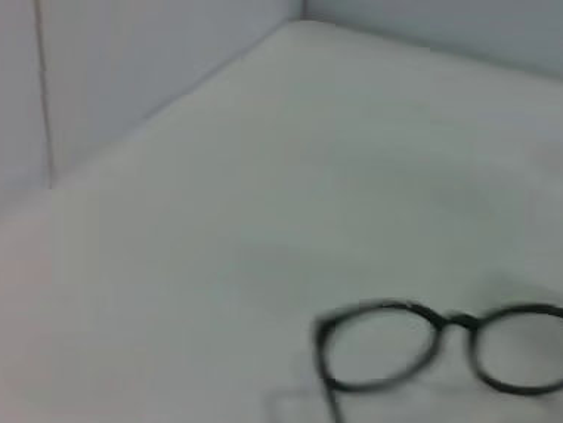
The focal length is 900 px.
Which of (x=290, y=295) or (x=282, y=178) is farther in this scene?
(x=282, y=178)

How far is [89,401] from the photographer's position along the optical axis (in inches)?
16.36

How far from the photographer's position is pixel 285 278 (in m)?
0.512

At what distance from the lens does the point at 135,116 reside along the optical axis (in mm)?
641

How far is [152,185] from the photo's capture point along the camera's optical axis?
584 millimetres

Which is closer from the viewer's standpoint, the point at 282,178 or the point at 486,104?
the point at 282,178

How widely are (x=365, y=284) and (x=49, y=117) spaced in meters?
0.213

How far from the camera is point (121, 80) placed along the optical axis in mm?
612

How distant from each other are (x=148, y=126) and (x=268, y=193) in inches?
4.53

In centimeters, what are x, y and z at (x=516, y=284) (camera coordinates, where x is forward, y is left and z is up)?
(52.8, -14.0, -4.3)

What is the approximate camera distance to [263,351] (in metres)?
0.457

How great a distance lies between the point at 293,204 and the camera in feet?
1.908

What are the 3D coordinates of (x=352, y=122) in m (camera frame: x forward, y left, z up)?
(0.692, -0.054, 0.068)

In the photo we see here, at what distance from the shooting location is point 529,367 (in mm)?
464

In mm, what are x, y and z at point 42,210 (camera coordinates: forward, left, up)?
(546, 142, 0)

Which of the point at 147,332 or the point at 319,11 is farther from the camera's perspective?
the point at 319,11

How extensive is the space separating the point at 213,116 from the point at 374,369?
0.286 metres

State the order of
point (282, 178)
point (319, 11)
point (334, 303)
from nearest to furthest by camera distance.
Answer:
point (334, 303) → point (282, 178) → point (319, 11)

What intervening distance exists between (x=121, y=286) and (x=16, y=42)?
0.474 ft

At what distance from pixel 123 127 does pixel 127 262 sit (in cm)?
14.9

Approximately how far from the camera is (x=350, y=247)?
54.6cm

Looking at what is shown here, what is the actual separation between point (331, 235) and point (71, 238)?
0.154 metres

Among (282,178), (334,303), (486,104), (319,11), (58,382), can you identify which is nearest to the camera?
(58,382)
